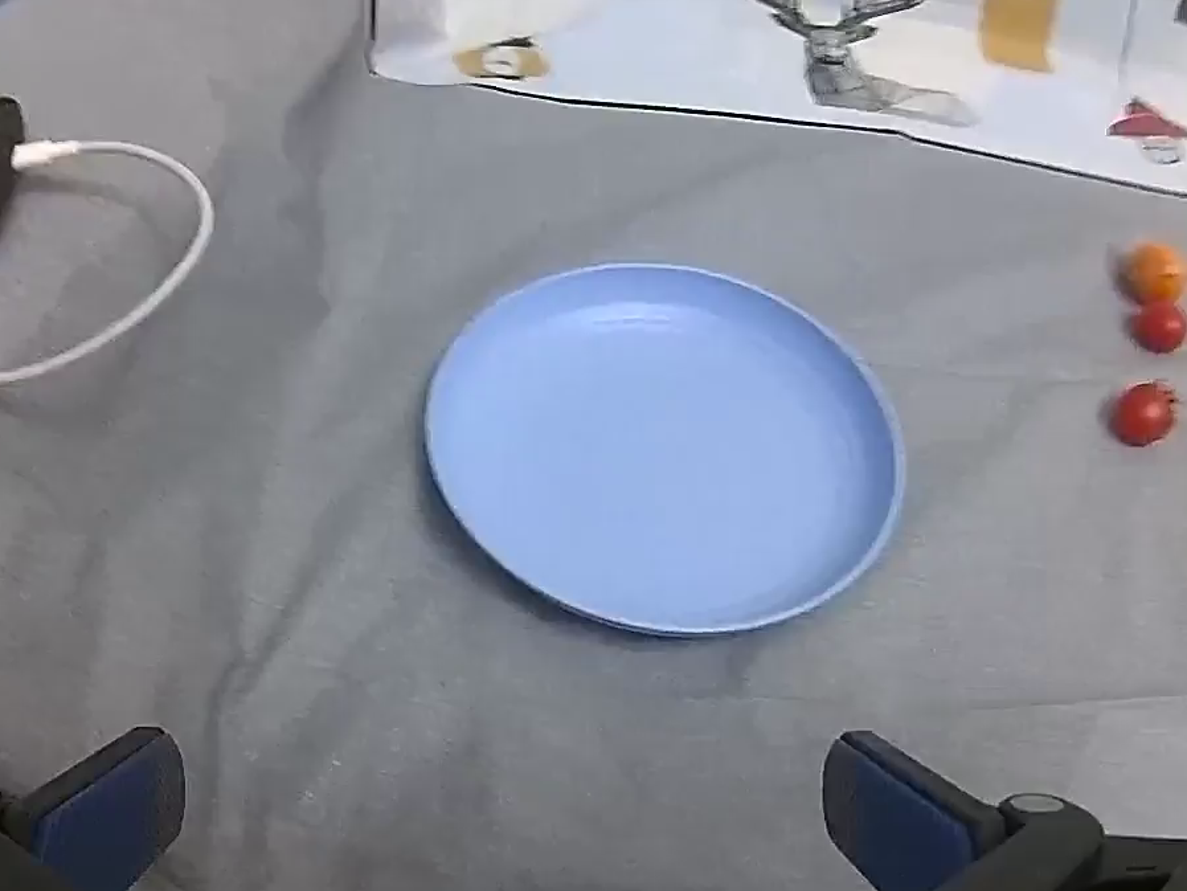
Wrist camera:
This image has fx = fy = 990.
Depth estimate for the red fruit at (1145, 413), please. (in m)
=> Approximately 0.414 metres
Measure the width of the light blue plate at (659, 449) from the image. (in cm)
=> Approximately 19.8 centimetres
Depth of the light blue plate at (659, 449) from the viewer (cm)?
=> Approximately 41.3 centimetres
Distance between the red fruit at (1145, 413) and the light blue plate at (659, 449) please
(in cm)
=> Approximately 25.2 centimetres
